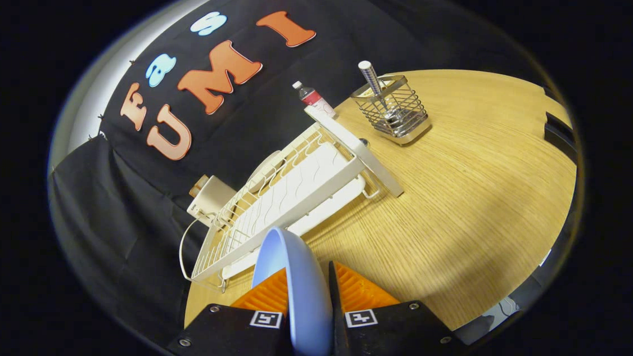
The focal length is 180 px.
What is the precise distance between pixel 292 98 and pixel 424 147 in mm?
650

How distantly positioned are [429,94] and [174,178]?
1.229 meters

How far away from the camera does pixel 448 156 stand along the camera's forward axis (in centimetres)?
18.7

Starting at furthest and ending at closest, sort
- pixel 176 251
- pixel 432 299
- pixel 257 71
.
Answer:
pixel 176 251
pixel 257 71
pixel 432 299

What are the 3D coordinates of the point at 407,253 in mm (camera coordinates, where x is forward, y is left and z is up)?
(136, -82, -75)

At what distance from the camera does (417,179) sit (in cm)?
19.8

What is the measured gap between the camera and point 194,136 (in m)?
0.745

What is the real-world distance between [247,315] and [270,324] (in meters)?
0.013

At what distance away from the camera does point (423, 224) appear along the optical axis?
14.8 centimetres

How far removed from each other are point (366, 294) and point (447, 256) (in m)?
0.079

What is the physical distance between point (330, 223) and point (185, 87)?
0.926 m

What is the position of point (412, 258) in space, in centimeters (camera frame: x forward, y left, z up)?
(12.8, -8.3, -7.8)

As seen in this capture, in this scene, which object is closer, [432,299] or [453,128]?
[432,299]

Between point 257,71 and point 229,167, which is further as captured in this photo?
point 229,167

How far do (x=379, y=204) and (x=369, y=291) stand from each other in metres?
0.136

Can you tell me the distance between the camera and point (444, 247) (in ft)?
0.377

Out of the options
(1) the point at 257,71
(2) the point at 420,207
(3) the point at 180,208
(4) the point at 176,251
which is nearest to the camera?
(2) the point at 420,207

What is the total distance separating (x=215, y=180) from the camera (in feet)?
2.164

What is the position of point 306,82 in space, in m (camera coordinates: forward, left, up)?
(0.690, 0.039, 0.467)

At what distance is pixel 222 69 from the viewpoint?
0.597m

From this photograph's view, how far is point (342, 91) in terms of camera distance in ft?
2.373

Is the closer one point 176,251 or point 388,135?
point 388,135

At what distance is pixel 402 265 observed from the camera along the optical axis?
0.129 metres
